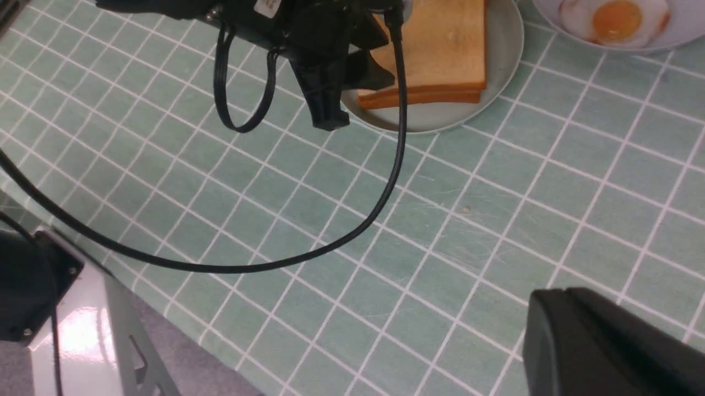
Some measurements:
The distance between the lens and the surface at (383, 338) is 42.0cm.
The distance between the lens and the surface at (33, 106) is 64.7cm.
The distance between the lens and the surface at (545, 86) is 45.6cm.
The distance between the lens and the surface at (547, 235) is 41.0cm.
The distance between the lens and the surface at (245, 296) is 46.9cm.
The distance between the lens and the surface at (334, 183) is 48.4cm.
